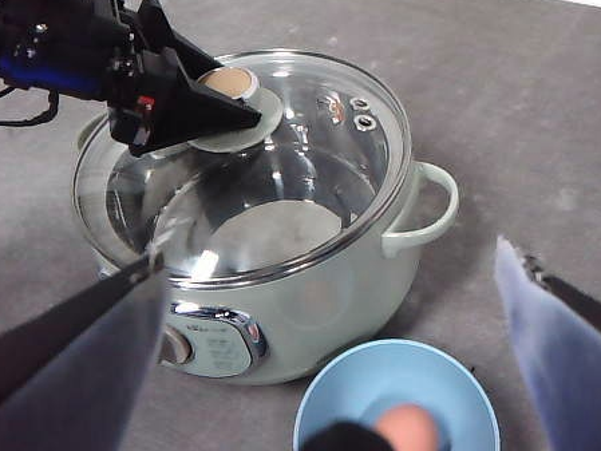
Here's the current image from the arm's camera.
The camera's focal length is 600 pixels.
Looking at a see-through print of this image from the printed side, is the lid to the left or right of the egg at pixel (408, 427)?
Left
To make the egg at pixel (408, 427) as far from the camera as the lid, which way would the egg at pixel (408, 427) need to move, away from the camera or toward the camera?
Away from the camera
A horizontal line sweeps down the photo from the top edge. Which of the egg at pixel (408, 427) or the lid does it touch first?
The lid
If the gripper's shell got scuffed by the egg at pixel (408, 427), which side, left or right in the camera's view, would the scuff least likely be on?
Left
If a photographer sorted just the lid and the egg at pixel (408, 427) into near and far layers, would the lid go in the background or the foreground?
The background
